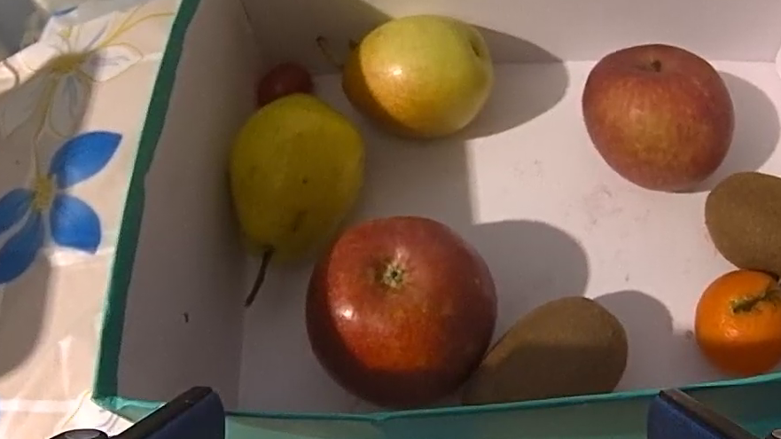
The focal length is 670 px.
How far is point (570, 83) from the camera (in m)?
0.33
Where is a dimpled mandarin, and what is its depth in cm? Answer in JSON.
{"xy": [743, 320], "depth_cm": 22.9}
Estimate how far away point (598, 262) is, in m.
0.28
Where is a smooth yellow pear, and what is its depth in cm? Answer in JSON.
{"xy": [295, 176], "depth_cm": 25.2}
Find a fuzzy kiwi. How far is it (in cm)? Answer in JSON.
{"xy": [552, 354], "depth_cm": 22.7}
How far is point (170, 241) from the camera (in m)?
0.21
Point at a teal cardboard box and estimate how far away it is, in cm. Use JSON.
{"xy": [433, 434], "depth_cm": 17.5}
